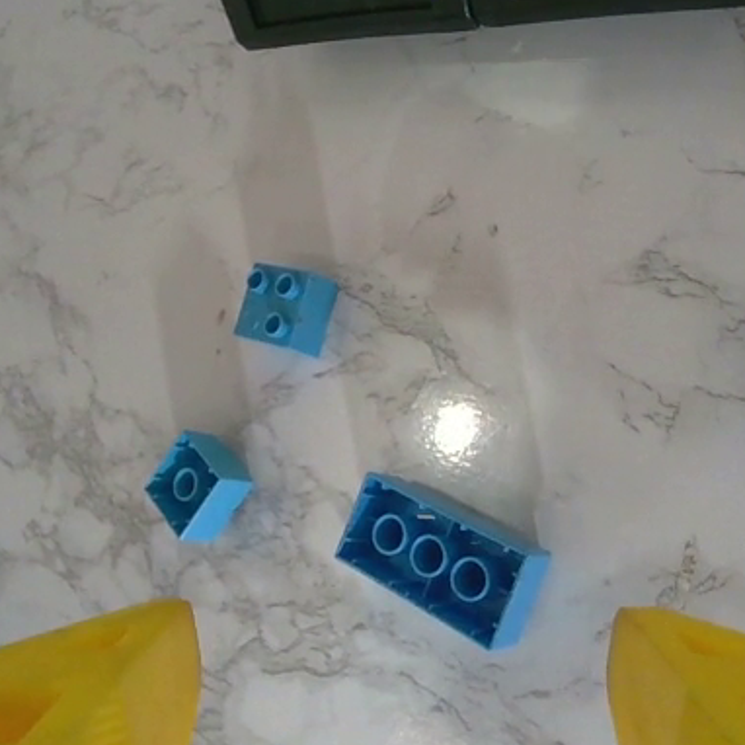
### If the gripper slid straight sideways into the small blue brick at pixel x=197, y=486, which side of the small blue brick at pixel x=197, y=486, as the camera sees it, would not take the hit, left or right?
left

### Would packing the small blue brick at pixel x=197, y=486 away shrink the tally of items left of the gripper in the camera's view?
yes

